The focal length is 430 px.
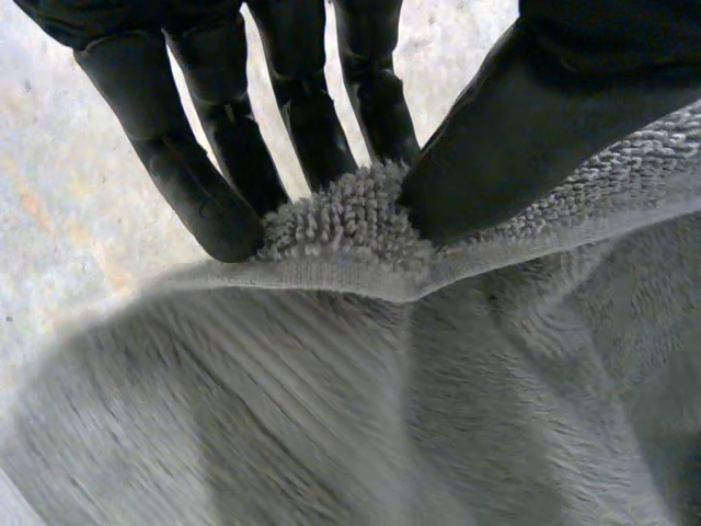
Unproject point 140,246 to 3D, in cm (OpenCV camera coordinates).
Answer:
(-30.3, -3.0, 61.5)

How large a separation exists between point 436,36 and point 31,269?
749 mm

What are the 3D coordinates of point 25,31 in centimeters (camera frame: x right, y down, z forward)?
(-44.8, -32.4, 58.7)

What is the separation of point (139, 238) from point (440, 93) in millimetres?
560

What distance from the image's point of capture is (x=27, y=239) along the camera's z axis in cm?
57.7

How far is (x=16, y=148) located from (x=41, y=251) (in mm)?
143

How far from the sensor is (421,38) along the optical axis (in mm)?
767

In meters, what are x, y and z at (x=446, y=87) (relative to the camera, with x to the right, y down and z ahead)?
(0.171, -0.325, 0.775)

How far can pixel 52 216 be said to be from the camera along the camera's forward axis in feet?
1.92

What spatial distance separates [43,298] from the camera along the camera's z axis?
57.8 cm

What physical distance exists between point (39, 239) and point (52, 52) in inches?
10.37

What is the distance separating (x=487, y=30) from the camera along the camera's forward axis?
0.81m

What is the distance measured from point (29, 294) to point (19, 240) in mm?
74

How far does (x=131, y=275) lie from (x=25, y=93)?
28.4 cm

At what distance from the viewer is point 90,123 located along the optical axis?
60.4cm

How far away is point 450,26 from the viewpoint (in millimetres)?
783

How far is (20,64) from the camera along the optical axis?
0.58 metres

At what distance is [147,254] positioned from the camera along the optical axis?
2.023 ft
